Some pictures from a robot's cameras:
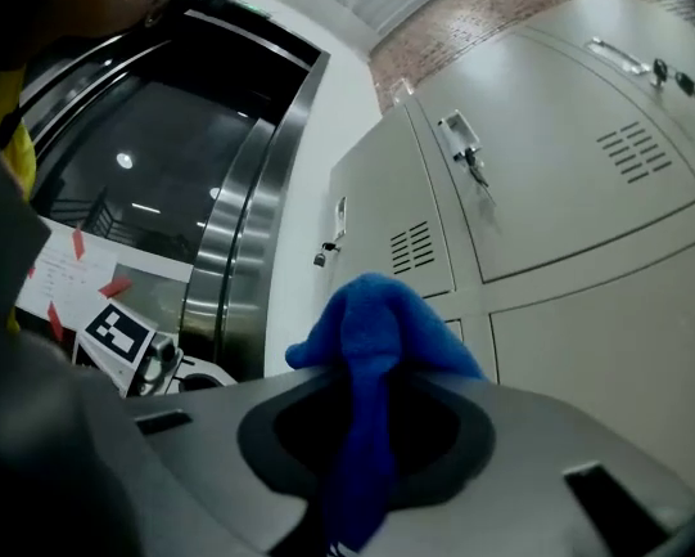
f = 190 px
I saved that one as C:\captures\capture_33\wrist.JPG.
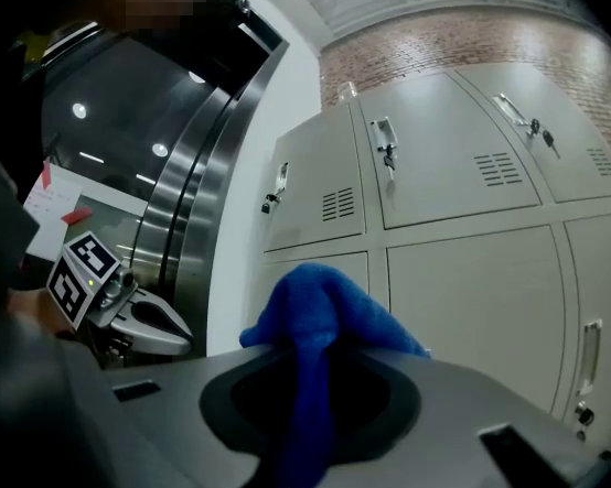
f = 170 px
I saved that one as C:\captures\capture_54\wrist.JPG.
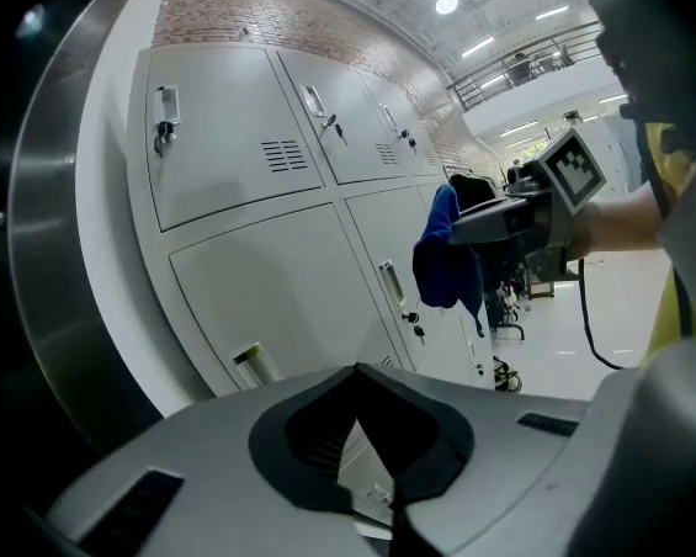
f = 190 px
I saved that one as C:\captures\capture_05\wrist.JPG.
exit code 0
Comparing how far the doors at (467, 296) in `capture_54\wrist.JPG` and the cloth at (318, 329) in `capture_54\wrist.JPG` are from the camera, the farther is the doors.
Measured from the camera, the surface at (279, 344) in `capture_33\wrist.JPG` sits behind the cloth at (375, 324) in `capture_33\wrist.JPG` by 27.6 cm.
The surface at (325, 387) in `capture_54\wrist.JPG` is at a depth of 7.9 cm.
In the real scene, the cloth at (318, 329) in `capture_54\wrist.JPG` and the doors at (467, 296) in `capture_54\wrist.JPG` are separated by 20.7 cm, point to point.
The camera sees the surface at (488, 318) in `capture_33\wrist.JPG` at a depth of 15.5 cm.
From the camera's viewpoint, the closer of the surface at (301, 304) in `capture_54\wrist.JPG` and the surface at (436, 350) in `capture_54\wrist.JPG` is the surface at (301, 304) in `capture_54\wrist.JPG`.
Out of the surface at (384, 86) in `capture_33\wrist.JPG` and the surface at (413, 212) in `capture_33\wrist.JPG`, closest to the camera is the surface at (413, 212) in `capture_33\wrist.JPG`.
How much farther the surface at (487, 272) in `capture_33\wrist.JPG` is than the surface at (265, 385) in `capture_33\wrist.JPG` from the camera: 9.0 cm.
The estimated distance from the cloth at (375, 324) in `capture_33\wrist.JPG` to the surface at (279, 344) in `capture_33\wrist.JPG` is 33.0 cm.
